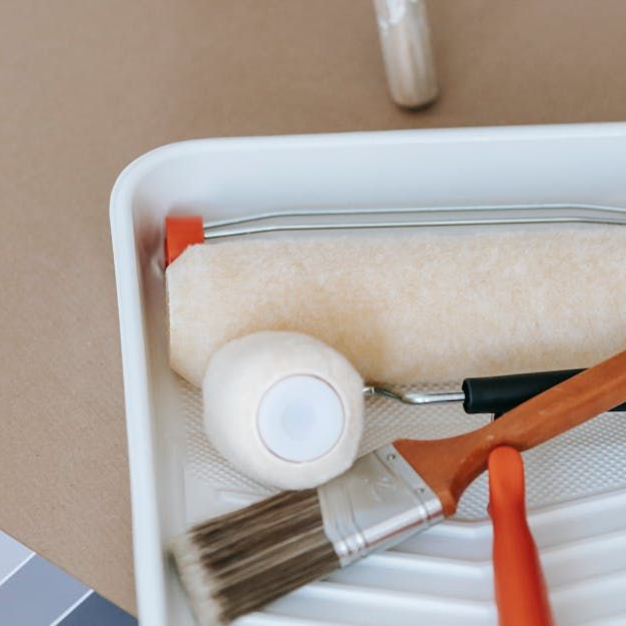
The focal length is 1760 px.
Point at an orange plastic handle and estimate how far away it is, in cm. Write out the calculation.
Position in the image: (513, 544)
Endpoints: (501, 446), (525, 624)
Span in pixels = √((525 - 501)² + (624 - 446)²) = 180 px
Real span ≈ 6.9 cm
Depth = focal length × real span / span in pixels = 1760 × 6.9 / 180 = 67.5 cm
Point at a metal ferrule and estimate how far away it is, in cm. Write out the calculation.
Position in the image: (376, 505)
Endpoints: (325, 530), (424, 482)
Span in pixels = √((424 - 325)² + (530 - 482)²) = 110 px
Real span ≈ 4.3 cm
Depth = focal length × real span / span in pixels = 1760 × 4.3 / 110 = 68.8 cm
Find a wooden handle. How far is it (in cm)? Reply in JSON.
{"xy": [594, 388], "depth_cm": 70.9}
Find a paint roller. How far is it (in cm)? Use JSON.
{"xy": [431, 285], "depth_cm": 75.8}
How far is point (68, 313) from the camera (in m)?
0.84
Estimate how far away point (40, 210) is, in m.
0.88
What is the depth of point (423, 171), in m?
0.80
